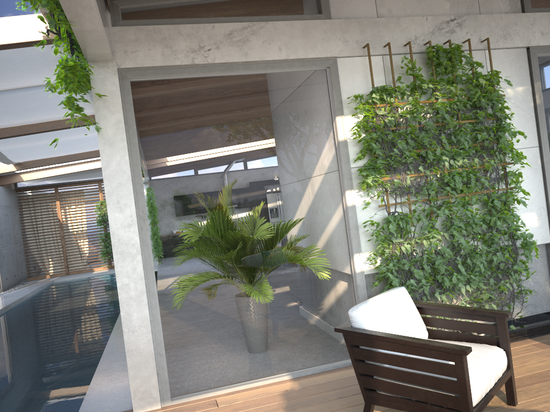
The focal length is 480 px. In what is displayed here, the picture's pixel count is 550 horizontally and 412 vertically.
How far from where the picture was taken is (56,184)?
52.6 feet

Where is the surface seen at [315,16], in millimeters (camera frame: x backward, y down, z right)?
(-4088, -1629, 343)

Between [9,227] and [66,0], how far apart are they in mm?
14029

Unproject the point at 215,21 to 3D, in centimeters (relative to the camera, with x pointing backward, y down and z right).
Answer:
(-388, -151, -49)

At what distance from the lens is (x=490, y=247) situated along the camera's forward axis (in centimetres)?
438

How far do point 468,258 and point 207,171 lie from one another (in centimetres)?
240

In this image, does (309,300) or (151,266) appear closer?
(151,266)

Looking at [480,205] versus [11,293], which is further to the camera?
[11,293]

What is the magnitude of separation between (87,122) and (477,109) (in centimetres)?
329

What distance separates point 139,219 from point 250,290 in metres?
1.06

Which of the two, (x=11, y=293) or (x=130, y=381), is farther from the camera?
(x=11, y=293)

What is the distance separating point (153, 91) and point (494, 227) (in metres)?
3.18

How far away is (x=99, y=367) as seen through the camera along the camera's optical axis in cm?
505

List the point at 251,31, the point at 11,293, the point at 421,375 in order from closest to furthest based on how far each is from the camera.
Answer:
the point at 421,375, the point at 251,31, the point at 11,293

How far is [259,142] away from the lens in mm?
3982

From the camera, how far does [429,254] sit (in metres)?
4.13

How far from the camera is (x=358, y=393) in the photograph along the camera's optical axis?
3.48 m

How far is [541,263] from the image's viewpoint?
467cm

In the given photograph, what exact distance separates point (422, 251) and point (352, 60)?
1778mm

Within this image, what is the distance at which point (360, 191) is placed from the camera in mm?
4165

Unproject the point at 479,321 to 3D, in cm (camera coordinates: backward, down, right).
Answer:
(-449, 109, 193)

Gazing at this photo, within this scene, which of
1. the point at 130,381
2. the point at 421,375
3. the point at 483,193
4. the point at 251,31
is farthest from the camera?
the point at 483,193

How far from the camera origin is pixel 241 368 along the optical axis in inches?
153
